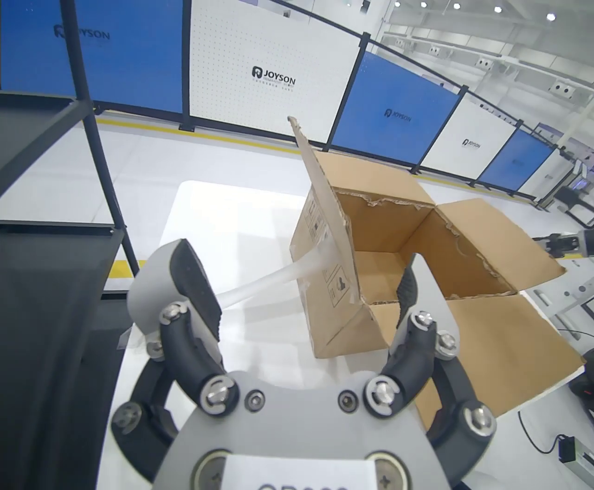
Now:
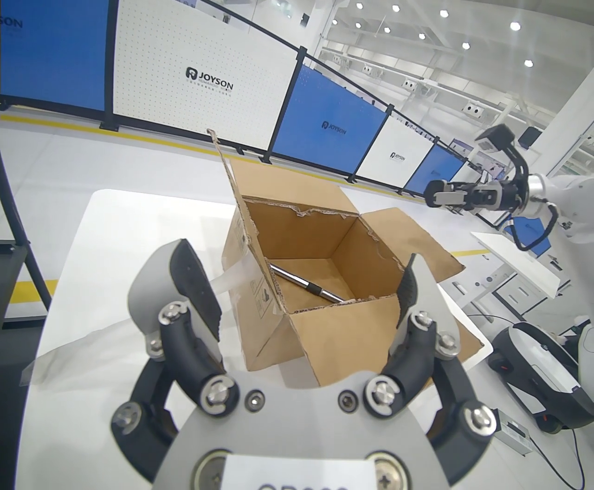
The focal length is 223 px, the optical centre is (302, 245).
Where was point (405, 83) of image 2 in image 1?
[479, 62]
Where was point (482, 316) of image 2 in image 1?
[567, 332]
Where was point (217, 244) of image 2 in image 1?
[286, 233]
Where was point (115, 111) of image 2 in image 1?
[191, 113]
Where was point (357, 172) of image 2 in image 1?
[422, 163]
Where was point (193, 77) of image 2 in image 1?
[258, 75]
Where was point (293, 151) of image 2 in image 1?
[353, 142]
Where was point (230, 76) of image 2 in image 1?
[292, 71]
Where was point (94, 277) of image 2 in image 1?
hidden
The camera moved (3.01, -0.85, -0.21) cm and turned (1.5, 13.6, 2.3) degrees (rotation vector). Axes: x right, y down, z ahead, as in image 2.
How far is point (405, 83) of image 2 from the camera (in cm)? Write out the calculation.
Match in image 1: (479, 62)
Lens distortion: too large to triangulate
Depth ≈ 528.1 cm
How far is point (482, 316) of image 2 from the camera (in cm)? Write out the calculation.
Match in image 1: (567, 332)
Lens distortion: too large to triangulate
Depth ≈ 195.4 cm
